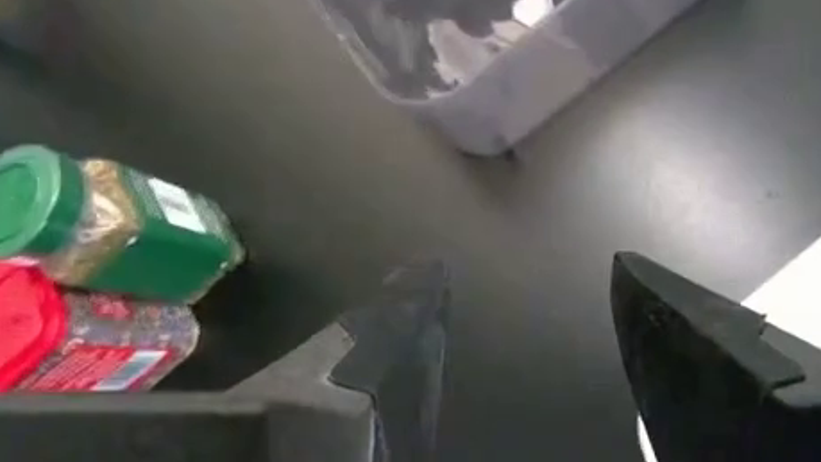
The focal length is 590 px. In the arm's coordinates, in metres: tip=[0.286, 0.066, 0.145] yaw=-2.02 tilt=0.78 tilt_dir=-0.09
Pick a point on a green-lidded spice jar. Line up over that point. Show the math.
Green-lidded spice jar: pixel (120, 233)
Spot straight below the gripper: (621, 344)
Gap right in the image ≈ -0.181 m
Gap up in the image ≈ 0.038 m
Image right, in the arm's axes = (cos(yaw), sin(yaw)) = (cos(-2.02), sin(-2.02)) = (-0.434, -0.901)
Image up, in the arm's axes = (-sin(yaw), cos(yaw)) = (0.901, -0.434)
Move = gap right × image right + gap up × image up = -0.181 × (-0.434, -0.901) + 0.038 × (0.901, -0.434) = (0.113, 0.147) m
New position = tip + move = (0.286, 0.066) + (0.113, 0.147) = (0.399, 0.213) m
Length of the move = √(0.113² + 0.147²) = 0.185 m
Lined up before moving (within 0.02 m)? 0.185 ≥ 0.02, so no
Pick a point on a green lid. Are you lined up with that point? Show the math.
Green lid: pixel (25, 205)
Spot straight below the gripper: (621, 344)
Gap right in the image ≈ -0.195 m
Gap up in the image ≈ 0.043 m
Image right, in the arm's axes = (cos(yaw), sin(yaw)) = (cos(-2.02), sin(-2.02)) = (-0.434, -0.901)
Image up, in the arm's axes = (-sin(yaw), cos(yaw)) = (0.901, -0.434)
Move = gap right × image right + gap up × image up = -0.195 × (-0.434, -0.901) + 0.043 × (0.901, -0.434) = (0.123, 0.157) m
New position = tip + move = (0.286, 0.066) + (0.123, 0.157) = (0.409, 0.223) m
Length of the move = √(0.123² + 0.157²) = 0.199 m
Lined up (within 0.02 m)? 0.199 ≥ 0.02, so no
